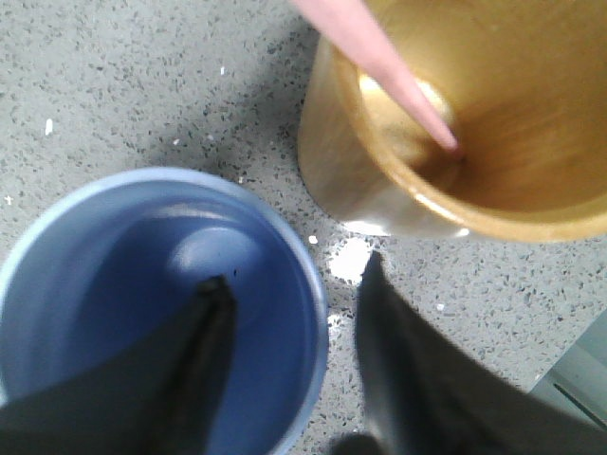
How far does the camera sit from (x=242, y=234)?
0.21 meters

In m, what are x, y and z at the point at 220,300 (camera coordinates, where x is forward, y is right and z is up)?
(0.112, -0.020, -0.023)

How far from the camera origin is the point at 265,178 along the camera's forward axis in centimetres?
21.4

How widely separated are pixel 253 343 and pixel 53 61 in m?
0.15

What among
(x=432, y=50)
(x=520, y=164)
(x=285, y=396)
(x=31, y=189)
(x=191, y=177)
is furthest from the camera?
(x=31, y=189)

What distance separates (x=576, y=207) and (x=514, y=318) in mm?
138

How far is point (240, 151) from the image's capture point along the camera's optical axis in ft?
0.70

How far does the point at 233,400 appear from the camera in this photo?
0.488 feet

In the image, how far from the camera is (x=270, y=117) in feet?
0.71

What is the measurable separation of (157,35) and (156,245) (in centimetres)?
9.9

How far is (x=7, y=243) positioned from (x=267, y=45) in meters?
0.15

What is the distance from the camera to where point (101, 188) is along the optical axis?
11.0 centimetres

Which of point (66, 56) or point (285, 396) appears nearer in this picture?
point (285, 396)

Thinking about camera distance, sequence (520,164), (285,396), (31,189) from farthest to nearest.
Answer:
1. (31,189)
2. (520,164)
3. (285,396)

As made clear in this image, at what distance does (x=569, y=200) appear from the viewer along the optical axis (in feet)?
0.38

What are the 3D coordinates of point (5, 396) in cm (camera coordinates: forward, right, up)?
(10.8, -6.9, -4.4)

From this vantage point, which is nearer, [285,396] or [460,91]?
[285,396]

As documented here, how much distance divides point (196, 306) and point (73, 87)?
0.15 metres

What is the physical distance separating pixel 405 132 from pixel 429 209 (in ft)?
0.43

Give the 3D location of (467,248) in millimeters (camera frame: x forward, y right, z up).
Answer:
(218, 76, -20)

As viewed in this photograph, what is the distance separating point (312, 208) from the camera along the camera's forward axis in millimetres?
215

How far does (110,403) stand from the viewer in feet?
0.22

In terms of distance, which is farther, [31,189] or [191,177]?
[31,189]
